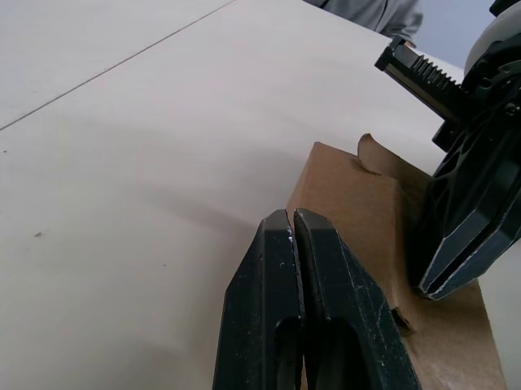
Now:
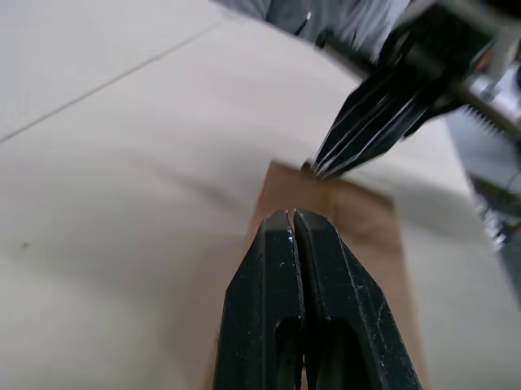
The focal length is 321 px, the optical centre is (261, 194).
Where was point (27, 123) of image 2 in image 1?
[40, 102]
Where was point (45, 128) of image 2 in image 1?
[60, 108]
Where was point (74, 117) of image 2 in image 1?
[90, 96]
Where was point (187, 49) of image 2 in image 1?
[209, 23]
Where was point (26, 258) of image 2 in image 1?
[38, 250]
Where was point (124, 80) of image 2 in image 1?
[142, 56]
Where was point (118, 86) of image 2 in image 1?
[136, 62]
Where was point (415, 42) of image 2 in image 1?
moved
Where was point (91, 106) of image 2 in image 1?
[108, 83]
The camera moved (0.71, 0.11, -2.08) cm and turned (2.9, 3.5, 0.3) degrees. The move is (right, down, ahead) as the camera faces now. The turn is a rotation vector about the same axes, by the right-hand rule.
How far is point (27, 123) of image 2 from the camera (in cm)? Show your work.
In image 1: (40, 102)
Lens distortion: small
Corrected for the turn = (40, 102) rotated by (-2.9, -3.5, -0.3) degrees = (13, 117)
Shift in x = 13 - 27 = -14 px
Pixels from centre = 13 - 261 = -248 px
Depth = (focal length * move right - pixels from centre * move ahead) / shift = (321 * 0.71 - (-248) * (-2.08)) / (-14) = (227.91 - 515.84) / (-14) = -287.93 / (-14) = 20.6 cm
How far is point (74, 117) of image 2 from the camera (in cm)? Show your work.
In image 1: (90, 96)
Lens distortion: small
Corrected for the turn = (90, 96) rotated by (-2.9, -3.5, -0.3) degrees = (66, 111)
Shift in x = 66 - 74 = -8 px, too small to triangulate
Estimated depth ≈ 22.7 cm
